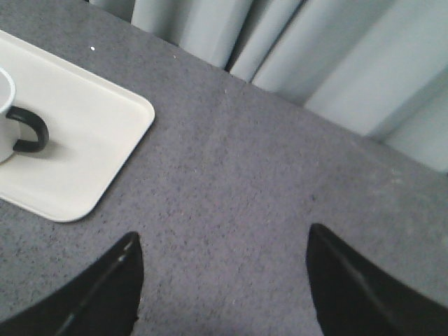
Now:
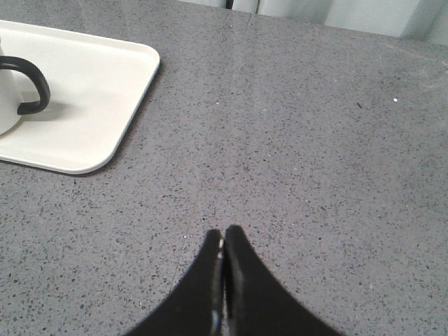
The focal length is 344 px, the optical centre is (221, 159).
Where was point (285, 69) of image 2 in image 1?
[261, 147]
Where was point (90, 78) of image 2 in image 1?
[87, 120]
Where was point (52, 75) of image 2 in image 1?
[52, 109]
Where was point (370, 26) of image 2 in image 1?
[342, 118]
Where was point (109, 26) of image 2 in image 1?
[114, 66]
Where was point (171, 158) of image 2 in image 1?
[144, 219]
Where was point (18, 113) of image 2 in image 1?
[14, 149]
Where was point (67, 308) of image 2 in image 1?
out of view
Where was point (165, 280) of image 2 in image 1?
out of view
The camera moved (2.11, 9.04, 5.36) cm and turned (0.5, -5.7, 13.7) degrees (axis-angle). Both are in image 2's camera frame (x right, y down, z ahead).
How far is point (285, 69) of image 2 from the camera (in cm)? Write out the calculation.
In image 1: (261, 147)
Lens distortion: small
Corrected for the turn = (261, 147) rotated by (-0.5, 5.7, -13.7) degrees = (292, 136)
Shift in y = 136 − 69 = 67 px
Pixels from centre = 136 − 159 = -23 px
Depth = (focal length × move down − pixels from centre × move ahead) / shift = (344 × 9.04 − (-23) × 5.36) / 67 = (3109.76 − (-123.28)) / 67 = 3233.04 / 67 = 48.3 cm
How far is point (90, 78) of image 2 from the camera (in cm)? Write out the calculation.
In image 1: (87, 120)
Lens distortion: small
Corrected for the turn = (87, 120) rotated by (-0.5, 5.7, -13.7) degrees = (120, 152)
Shift in y = 152 − 78 = 74 px
Pixels from centre = 152 − 159 = -7 px
Depth = (focal length × move down − pixels from centre × move ahead) / shift = (344 × 9.04 − (-7) × 5.36) / 74 = (3109.76 − (-37.52)) / 74 = 3147.28 / 74 = 42.5 cm
